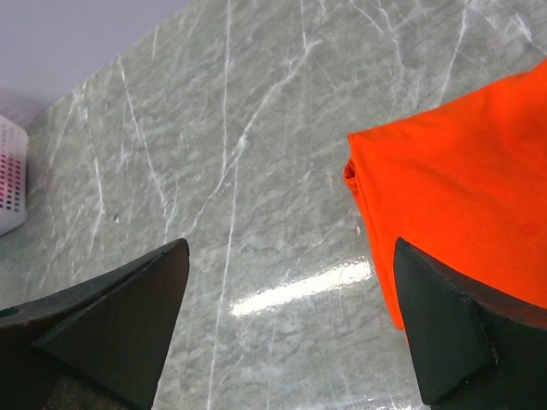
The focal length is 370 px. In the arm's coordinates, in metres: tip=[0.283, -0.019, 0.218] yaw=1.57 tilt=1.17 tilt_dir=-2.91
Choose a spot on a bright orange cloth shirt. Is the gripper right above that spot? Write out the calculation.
Bright orange cloth shirt: at (478, 179)
Going straight down, the gripper lands at: (407, 272)
Error right in the picture ≈ 0.067 m
Error up in the picture ≈ 0.069 m
Picture right, in the arm's axes = (cos(yaw), sin(yaw)) = (cos(1.57), sin(1.57)) = (0.001, 1.000)
Picture up, in the arm's axes = (-sin(yaw), cos(yaw)) = (-1.000, 0.001)
Move = error right * picture right + error up * picture up = 0.067 * (0.001, 1.000) + 0.069 * (-1.000, 0.001) = (-0.069, 0.067) m
Goal = tip + move = (0.283, -0.019) + (-0.069, 0.067) = (0.214, 0.048) m
Distance to move = sqrt((-0.069)^2 + 0.067^2) = 0.096 m
Lined up (within 0.02 m)? 0.096 >= 0.02, so no
